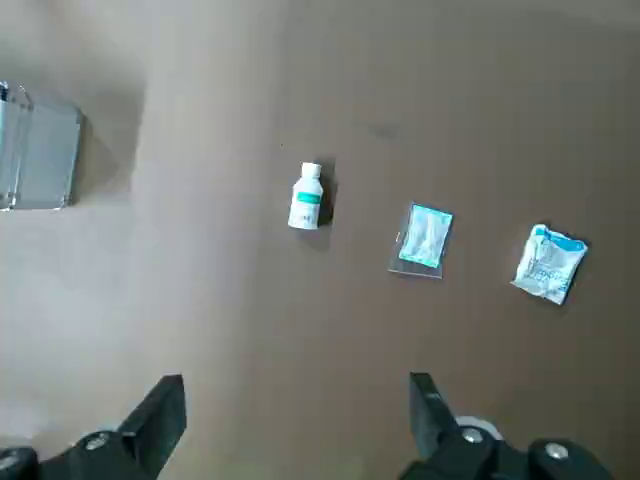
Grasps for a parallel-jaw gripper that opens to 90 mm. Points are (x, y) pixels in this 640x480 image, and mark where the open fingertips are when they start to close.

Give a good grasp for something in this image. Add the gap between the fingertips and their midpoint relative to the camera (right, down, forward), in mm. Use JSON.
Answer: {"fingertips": [[287, 193], [327, 198]], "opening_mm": 63, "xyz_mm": [-21, -71, 606]}

